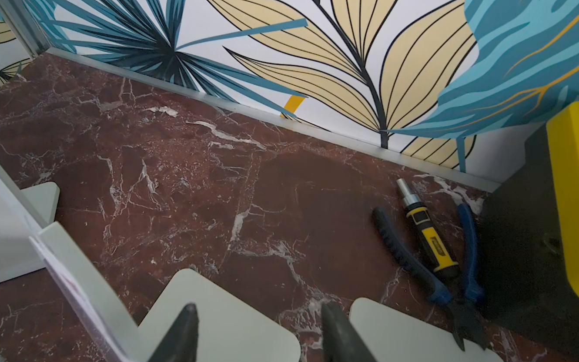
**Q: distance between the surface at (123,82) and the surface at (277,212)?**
~34.1 centimeters.

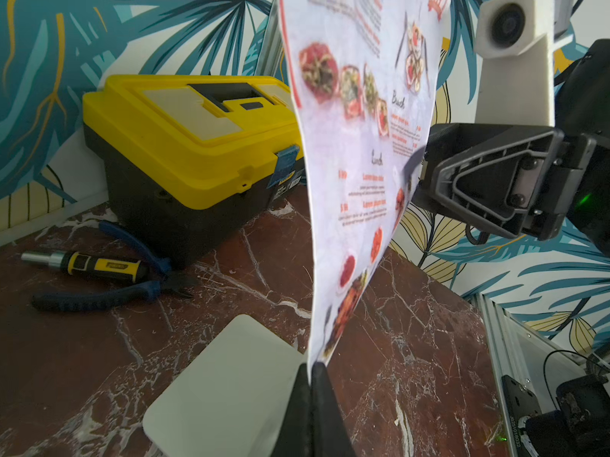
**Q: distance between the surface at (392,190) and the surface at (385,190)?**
~1.1 centimeters.

